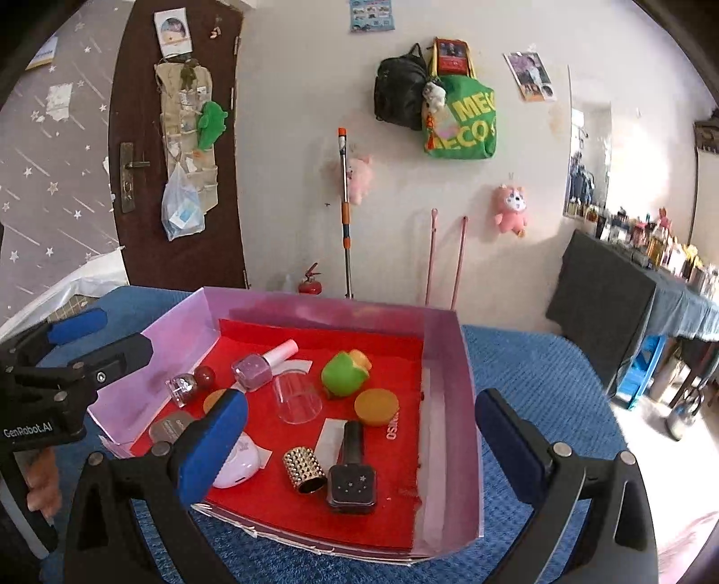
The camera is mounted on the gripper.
The nearer to the camera, of point column 522, row 304 and point column 381, row 495, is point column 381, row 495.
The estimated distance from point column 570, row 267 to point column 381, row 495 is 1.47 metres.
Along the camera's viewing axis, point column 570, row 267 is 1.11 metres out.
The range from the camera to point column 241, row 239 is 1.46 metres.
Comparing how far point column 176, row 394 and point column 443, row 292 are from the camera, the nearer is point column 176, row 394.
The depth of point column 416, row 232 is 1.28 metres.
